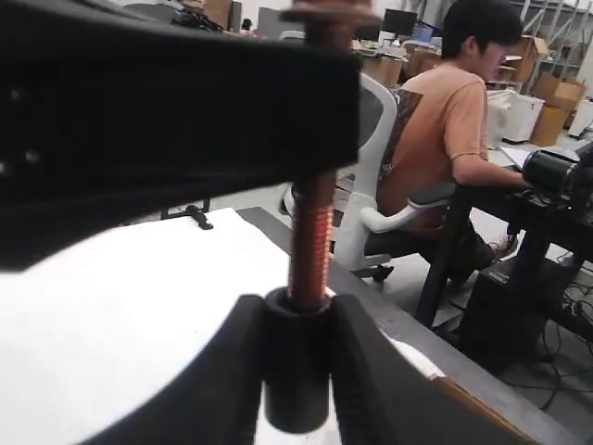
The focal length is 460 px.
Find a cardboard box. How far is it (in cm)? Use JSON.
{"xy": [532, 48], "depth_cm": 513.5}
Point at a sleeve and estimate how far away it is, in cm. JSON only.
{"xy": [464, 111], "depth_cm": 136.4}
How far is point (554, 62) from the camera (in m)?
5.58
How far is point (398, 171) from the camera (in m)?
1.54
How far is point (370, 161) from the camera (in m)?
1.43
